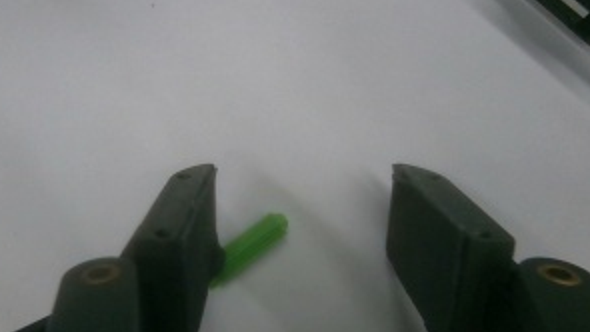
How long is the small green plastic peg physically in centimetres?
Looks like 2.2 centimetres.
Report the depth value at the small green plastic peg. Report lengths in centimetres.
Approximately 10.9 centimetres.
